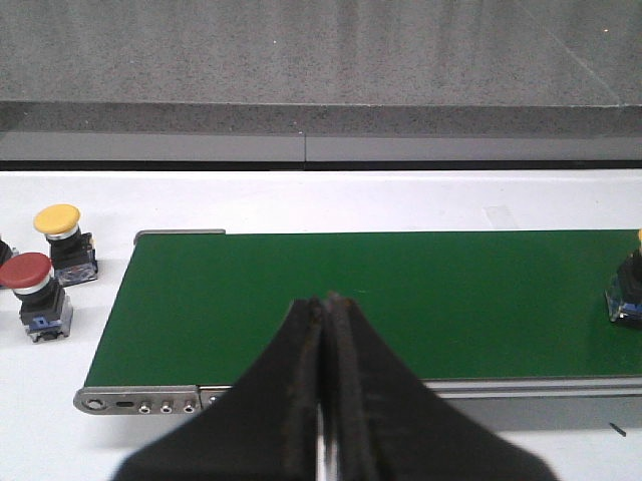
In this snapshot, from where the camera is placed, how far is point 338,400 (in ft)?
0.254

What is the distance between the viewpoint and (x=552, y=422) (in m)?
0.386

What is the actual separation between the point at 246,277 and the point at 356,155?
0.931 feet

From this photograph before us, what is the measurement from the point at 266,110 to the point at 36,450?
1.286 feet

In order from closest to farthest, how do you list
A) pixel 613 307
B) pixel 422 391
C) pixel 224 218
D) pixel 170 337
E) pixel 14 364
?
pixel 422 391 < pixel 170 337 < pixel 613 307 < pixel 14 364 < pixel 224 218

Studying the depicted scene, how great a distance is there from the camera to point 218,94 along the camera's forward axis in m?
0.583

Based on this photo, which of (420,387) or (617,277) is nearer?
(420,387)

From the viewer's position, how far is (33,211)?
0.560 m

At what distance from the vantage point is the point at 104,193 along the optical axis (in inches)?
23.17

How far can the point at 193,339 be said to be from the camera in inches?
13.94

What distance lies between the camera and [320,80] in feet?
2.035

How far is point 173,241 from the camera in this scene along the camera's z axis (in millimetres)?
430

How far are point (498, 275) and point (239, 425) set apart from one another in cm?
38.0

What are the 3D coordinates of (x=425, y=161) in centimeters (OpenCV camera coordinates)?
(13.6, -7.4, 64.4)

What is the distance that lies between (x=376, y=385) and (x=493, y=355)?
0.305 m

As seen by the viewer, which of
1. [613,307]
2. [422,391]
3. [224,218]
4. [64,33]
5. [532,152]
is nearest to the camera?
[422,391]

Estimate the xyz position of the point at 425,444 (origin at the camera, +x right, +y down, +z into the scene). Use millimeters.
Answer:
(13, 28, 61)

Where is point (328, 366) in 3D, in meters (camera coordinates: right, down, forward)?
(0.001, 0.029, 0.095)

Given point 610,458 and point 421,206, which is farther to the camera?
point 421,206

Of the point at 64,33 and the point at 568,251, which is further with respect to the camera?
the point at 64,33

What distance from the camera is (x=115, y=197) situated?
0.583 m

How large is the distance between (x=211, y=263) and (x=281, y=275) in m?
0.061

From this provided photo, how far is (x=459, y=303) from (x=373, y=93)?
30.7 centimetres
